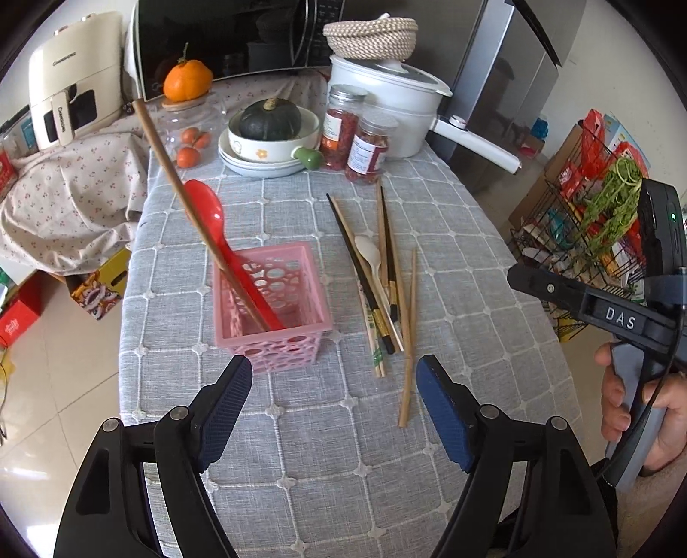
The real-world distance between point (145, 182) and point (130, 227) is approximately twelve centimetres.
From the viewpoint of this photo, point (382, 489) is nineteen centimetres away.
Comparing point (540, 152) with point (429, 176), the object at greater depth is point (540, 152).
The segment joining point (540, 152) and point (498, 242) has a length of two hundred sixty-two centimetres.
